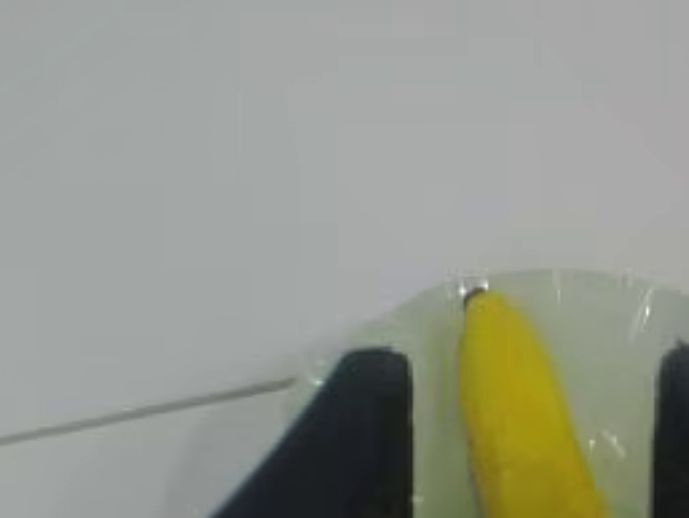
- The surface at (567, 291) or the surface at (556, 208): which one is nearer the camera?
= surface at (567, 291)
- The surface at (497, 433) or the surface at (331, 301): which one is nearer the camera?
= surface at (497, 433)
- The surface at (363, 132) or the surface at (261, 347): which one is nearer the camera?
= surface at (261, 347)
- depth of the surface at (175, 264)
Answer in cm.
= 57.7
- I'm wondering how far the surface at (497, 433) is from the surface at (331, 301). Answer in cm.
= 12.4
- If I drew a straight line from the surface at (567, 291) to the surface at (363, 132), how long would it be, in cm?
= 17.7
